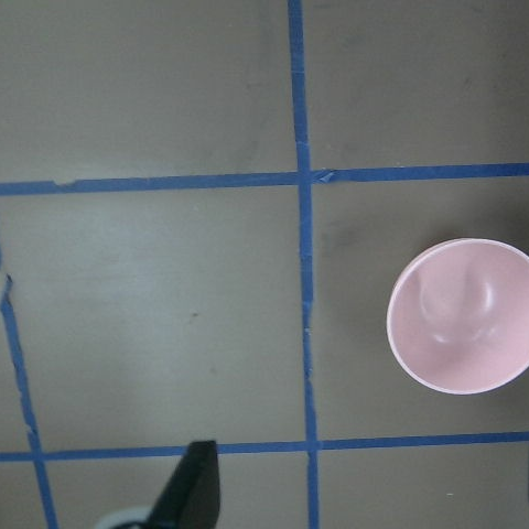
Is it a move to the right to line the TCP up with the bowl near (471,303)? Return a boolean. True
remaining gripper advance to the bowl? 264 mm or so.
